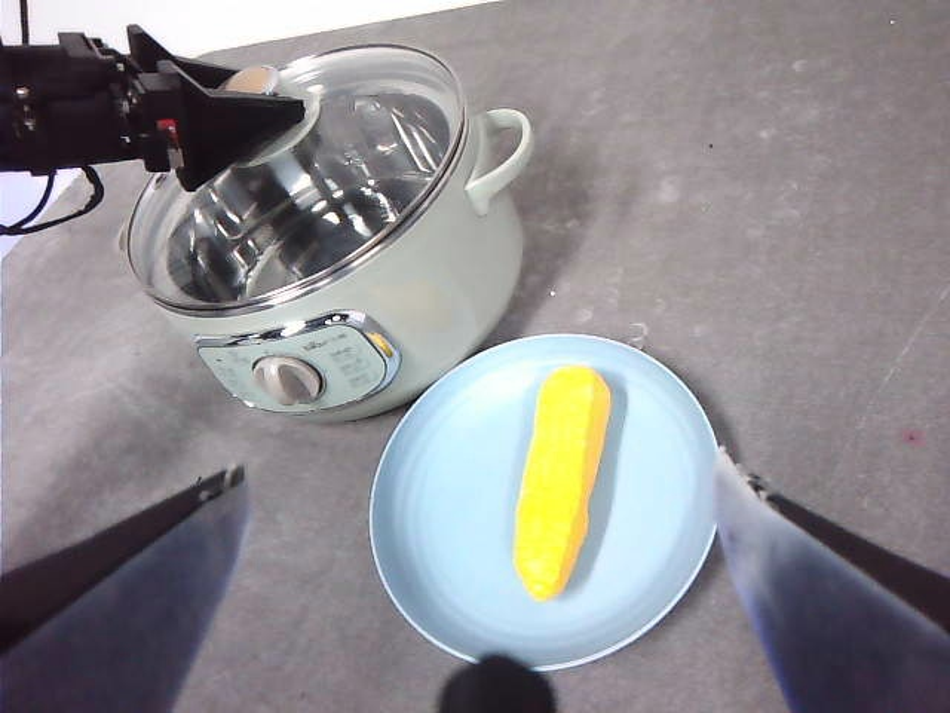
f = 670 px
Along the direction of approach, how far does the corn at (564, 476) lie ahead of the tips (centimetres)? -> roughly 19.1cm
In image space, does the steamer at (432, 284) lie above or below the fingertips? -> above
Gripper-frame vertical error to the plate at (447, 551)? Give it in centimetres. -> down by 17.2cm
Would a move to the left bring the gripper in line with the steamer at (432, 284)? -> yes
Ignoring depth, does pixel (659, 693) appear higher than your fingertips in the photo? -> no
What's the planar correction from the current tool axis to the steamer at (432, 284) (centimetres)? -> left by 3.2cm, then down by 3.2cm
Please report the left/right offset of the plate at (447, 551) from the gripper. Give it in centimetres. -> left by 2.2cm
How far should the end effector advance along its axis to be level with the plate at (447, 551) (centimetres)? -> roughly 20.2cm
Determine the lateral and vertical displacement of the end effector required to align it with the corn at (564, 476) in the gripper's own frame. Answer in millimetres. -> right by 42mm, then down by 116mm
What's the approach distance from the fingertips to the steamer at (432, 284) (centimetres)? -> roughly 26.9cm
